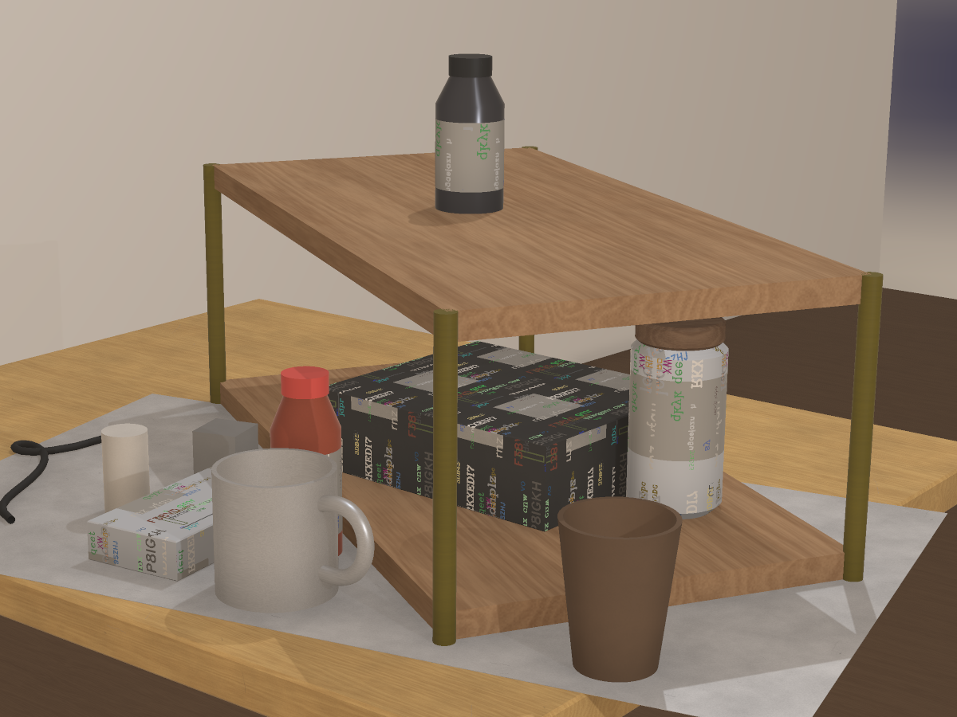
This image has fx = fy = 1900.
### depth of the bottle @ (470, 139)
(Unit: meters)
1.29 m

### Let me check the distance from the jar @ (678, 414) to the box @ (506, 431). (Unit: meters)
0.11 m

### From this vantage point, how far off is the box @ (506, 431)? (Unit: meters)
1.22 m

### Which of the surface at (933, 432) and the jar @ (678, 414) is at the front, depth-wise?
the jar @ (678, 414)

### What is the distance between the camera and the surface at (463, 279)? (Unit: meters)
1.11 m

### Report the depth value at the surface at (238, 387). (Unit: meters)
1.51 m

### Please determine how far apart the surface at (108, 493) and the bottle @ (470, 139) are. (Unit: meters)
0.34 m

